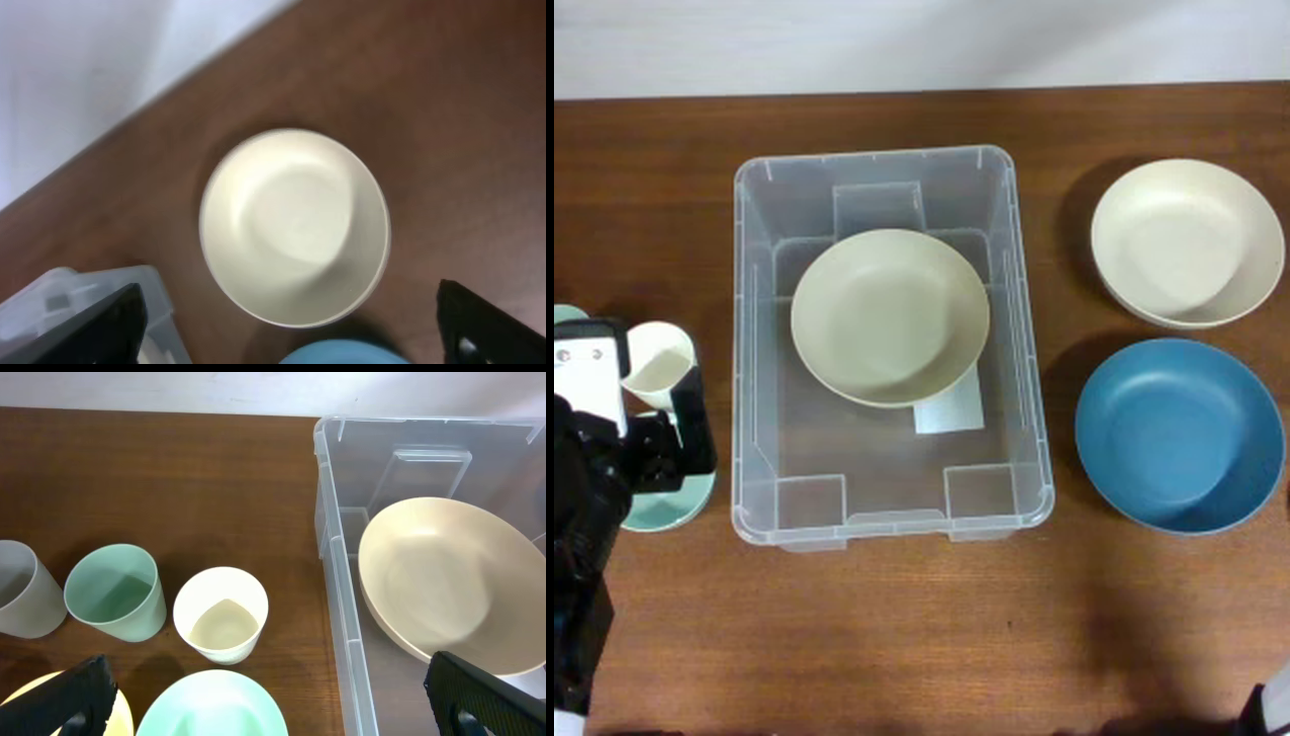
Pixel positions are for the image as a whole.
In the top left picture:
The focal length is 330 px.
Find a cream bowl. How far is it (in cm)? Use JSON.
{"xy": [294, 226], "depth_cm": 38.5}
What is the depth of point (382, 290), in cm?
35.4
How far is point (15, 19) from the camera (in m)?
0.281
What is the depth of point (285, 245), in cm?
38.7
